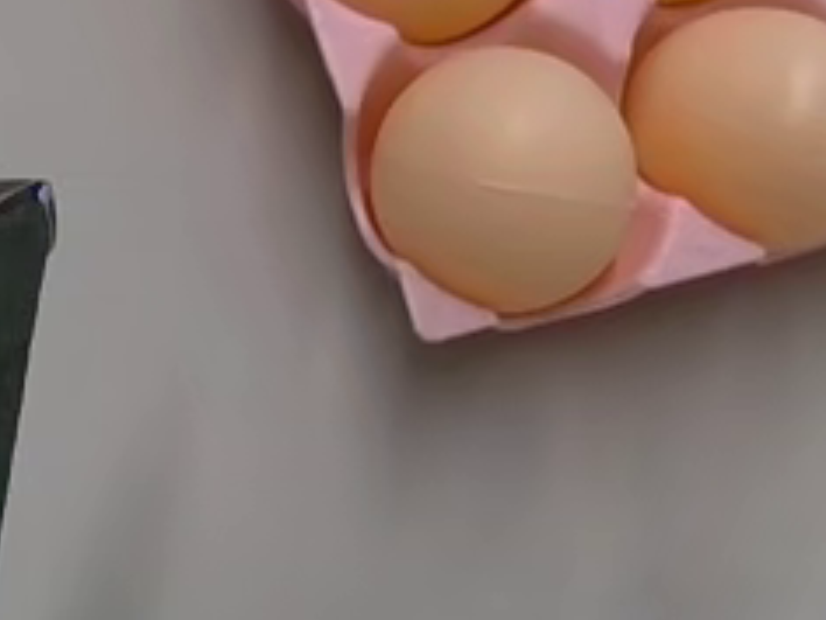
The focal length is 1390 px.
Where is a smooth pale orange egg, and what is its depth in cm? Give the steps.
Pixel: (764, 120)
Edge pixels: (712, 214), (822, 27)
Span in the image = sqrt((822 - 712)**2 + (214 - 27)**2) = 217 px
Real span ~ 3.5 cm
Distance from the camera = focal length * real span / span in the image = 1390 * 3.5 / 217 = 22.4 cm
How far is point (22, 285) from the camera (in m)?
0.10
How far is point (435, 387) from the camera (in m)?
0.21
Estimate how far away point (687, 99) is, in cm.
21.1
